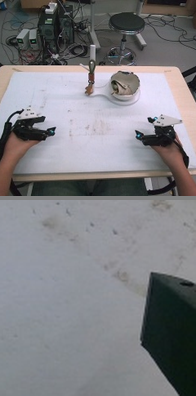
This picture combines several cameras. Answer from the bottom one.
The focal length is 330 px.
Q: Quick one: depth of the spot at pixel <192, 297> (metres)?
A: 0.098 metres.
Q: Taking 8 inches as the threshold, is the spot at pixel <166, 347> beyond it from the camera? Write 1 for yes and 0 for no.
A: 0
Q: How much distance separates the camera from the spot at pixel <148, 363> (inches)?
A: 6.3 inches.
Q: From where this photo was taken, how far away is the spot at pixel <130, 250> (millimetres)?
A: 195 millimetres.
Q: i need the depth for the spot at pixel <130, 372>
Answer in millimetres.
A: 156 millimetres.
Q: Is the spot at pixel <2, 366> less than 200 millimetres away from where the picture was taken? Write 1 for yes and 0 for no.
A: 1
